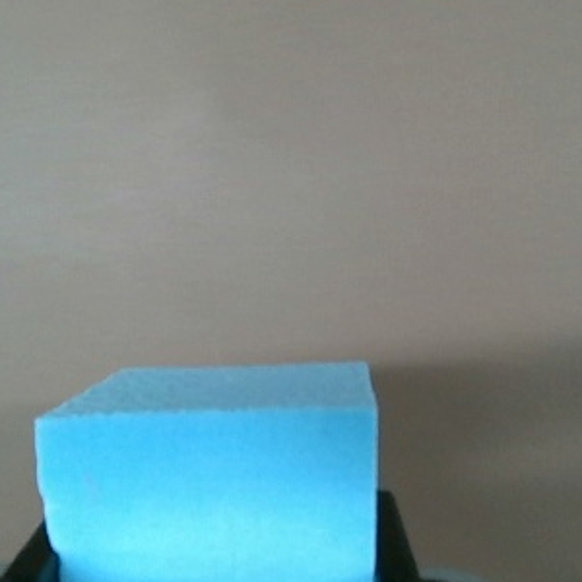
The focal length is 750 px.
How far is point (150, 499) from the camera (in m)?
0.124
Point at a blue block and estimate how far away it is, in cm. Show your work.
Pixel: (210, 491)
Edge pixels: (51, 539), (373, 539)
Apparent size = 373 - 51 = 322 px
Actual size ~ 5.5 cm
Depth = focal length * actual size / apparent size = 750 * 5.5 / 322 = 12.8 cm
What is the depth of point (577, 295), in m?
0.276
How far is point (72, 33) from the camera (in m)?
0.279
